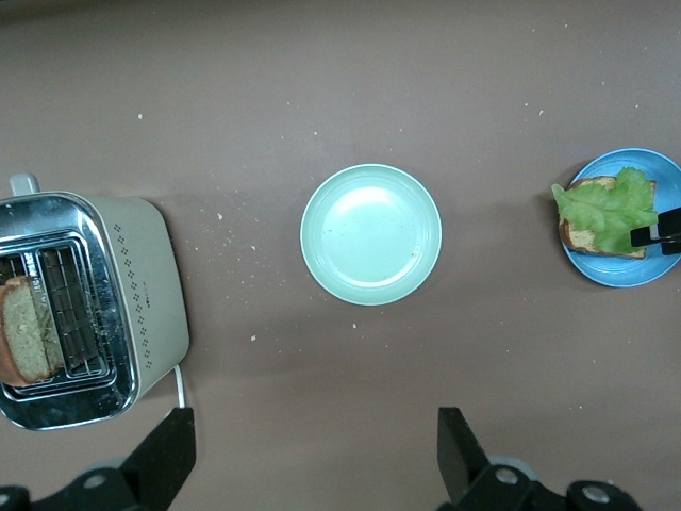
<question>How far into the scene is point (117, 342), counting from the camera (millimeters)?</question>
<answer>Approximately 428 mm</answer>
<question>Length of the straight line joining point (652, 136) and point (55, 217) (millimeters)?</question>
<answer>Approximately 772 mm</answer>
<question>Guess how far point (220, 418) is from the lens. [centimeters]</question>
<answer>Approximately 62.9 cm</answer>
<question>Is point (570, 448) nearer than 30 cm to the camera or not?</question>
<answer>No</answer>
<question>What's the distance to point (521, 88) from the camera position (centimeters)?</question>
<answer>Approximately 58.2 cm</answer>
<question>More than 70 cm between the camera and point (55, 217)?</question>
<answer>No</answer>
